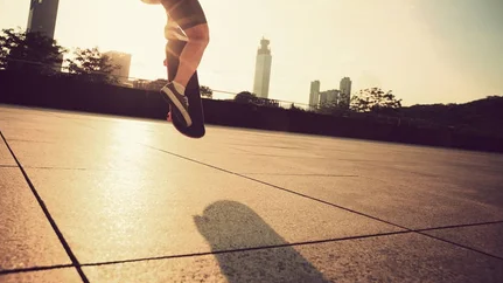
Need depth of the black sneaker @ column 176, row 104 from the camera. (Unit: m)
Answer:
The z-distance from the camera to the black sneaker @ column 176, row 104 is 2.197 meters.
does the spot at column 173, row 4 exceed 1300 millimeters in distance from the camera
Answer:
Yes.
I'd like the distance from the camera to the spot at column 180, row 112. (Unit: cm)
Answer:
In this image, the depth of the spot at column 180, row 112 is roughly 220.9 centimeters.
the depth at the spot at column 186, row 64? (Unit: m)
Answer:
Looking through the camera, the spot at column 186, row 64 is about 2.237 meters away.
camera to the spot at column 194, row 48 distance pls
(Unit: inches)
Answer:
The spot at column 194, row 48 appears at a camera distance of 86.4 inches.
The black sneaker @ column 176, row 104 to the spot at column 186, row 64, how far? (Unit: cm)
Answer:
The direct distance between the black sneaker @ column 176, row 104 and the spot at column 186, row 64 works out to 22.5 centimeters.
